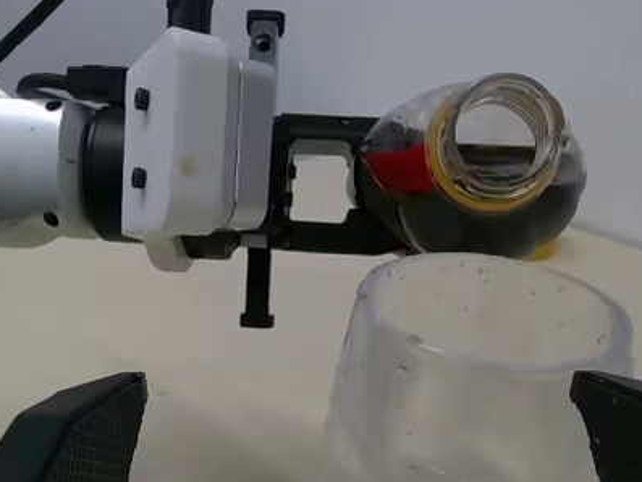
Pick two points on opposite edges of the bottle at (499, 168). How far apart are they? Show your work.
Actual size ~ 7.1 cm
Edge pixels: (362, 201), (579, 149)
Size in the image = sqrt((579 - 362)**2 + (201 - 149)**2) = 223 px
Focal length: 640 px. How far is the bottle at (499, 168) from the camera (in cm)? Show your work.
Depth = focal length * actual size / size in the image = 640 * 7.1 / 223 = 20.4 cm
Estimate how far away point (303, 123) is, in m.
0.227
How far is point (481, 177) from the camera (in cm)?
18.9
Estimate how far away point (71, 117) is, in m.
0.229
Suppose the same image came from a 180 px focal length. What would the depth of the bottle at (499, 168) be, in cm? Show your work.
Depth = focal length * actual size / size in the image = 180 * 7.1 / 223 = 5.7 cm
